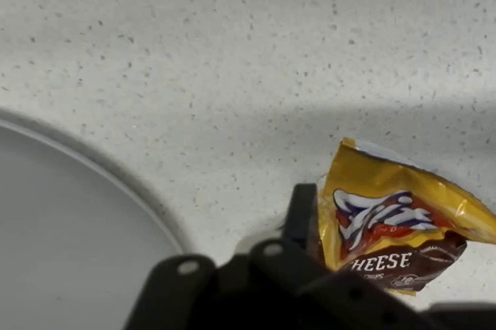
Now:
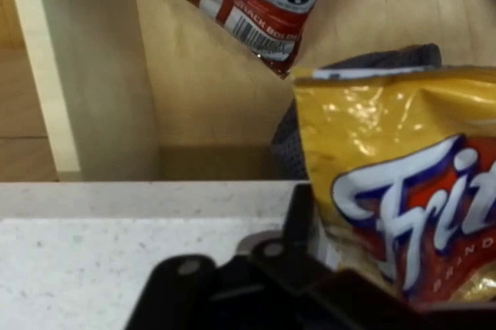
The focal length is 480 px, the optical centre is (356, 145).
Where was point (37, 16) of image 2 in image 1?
out of view
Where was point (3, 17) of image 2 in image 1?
out of view
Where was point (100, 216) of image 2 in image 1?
out of view
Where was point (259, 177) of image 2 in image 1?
out of view
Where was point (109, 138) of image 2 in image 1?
out of view
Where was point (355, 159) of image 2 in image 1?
moved
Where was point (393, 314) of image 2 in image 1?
on the gripper
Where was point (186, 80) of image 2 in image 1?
out of view
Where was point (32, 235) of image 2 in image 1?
out of view
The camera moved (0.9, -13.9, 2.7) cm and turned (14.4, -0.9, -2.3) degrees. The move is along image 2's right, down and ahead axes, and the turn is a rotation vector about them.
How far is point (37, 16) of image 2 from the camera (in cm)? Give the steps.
Match in image 1: out of view, so can't triangulate
Depth by eye ≈ 22.5 cm
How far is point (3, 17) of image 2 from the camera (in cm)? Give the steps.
Match in image 1: out of view, so can't triangulate
Depth by eye ≈ 101.7 cm
